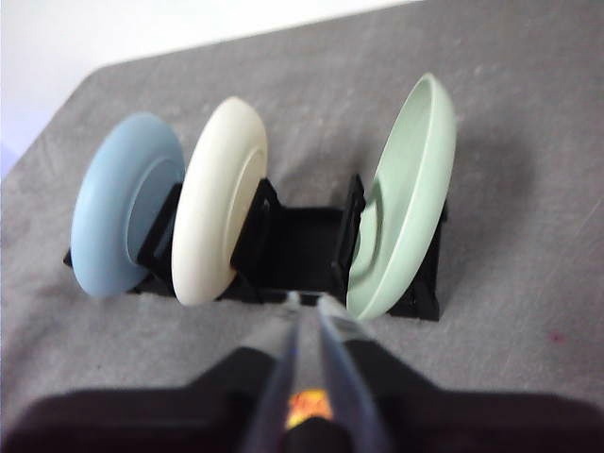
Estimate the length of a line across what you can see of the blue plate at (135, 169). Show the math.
Real size ≈ 19.1 cm
Edge pixels: (90, 293), (156, 117)
Apparent size = √((156 − 90)² + (293 − 117)²) = 188 px
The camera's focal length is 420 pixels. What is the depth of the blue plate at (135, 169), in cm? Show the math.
Distance = focal length × real size / apparent size = 420 × 19.1 / 188 = 42.7 cm
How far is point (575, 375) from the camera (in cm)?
31.1
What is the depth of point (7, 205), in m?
0.764
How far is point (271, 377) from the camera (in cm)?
8.8
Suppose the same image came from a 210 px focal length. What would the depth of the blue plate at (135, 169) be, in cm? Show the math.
Distance = focal length × real size / apparent size = 210 × 19.1 / 188 = 21.3 cm
